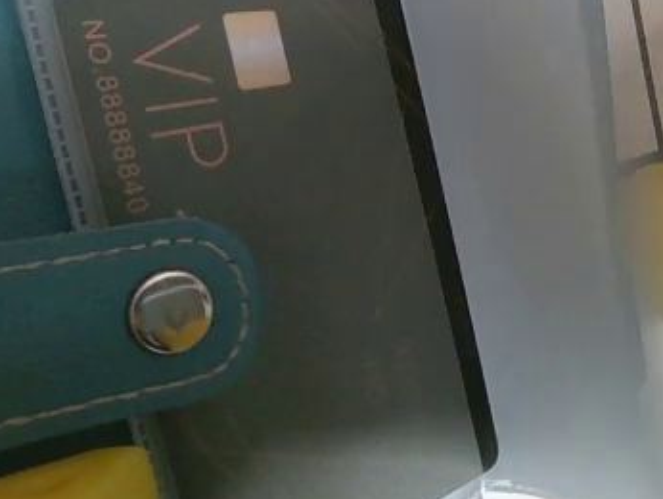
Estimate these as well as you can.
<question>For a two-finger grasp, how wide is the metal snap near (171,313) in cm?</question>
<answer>1.0 cm</answer>
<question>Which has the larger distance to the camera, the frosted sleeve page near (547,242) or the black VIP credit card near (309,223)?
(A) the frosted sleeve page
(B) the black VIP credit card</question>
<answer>A</answer>
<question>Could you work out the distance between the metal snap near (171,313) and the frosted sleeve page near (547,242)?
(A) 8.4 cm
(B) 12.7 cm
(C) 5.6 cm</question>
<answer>A</answer>
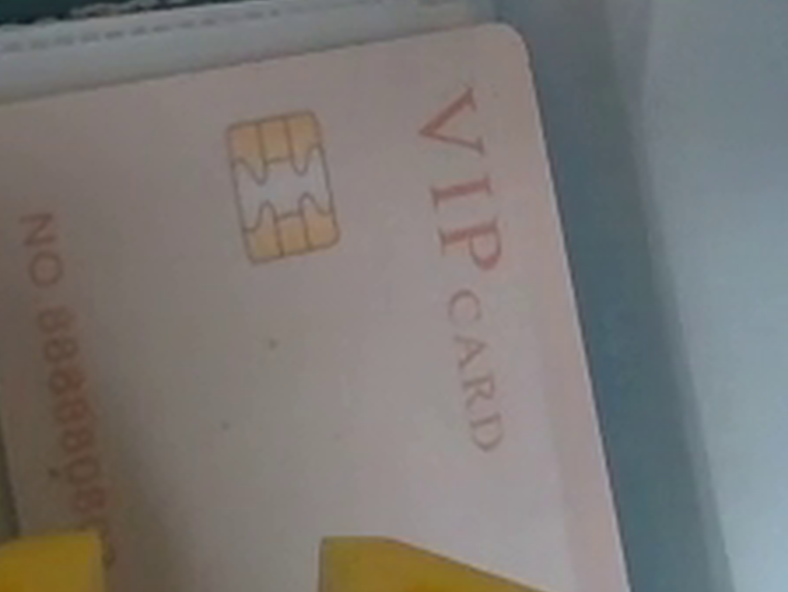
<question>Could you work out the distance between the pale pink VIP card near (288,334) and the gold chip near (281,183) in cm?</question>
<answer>1.2 cm</answer>
